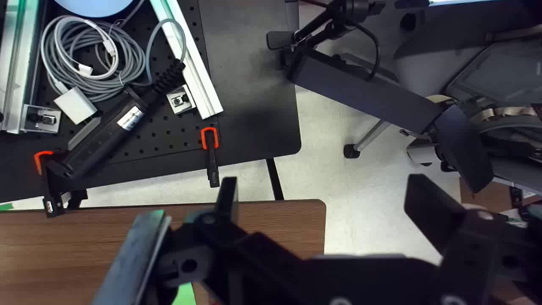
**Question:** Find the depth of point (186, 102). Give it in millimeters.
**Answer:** roughly 545mm

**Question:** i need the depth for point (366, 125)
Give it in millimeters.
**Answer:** roughly 1364mm

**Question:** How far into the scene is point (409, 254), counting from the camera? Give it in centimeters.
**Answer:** roughly 147.6cm

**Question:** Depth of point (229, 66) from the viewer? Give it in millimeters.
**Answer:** roughly 564mm

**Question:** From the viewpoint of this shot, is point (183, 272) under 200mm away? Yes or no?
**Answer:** yes

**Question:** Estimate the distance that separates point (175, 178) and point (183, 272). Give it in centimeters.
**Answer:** roughly 118.5cm

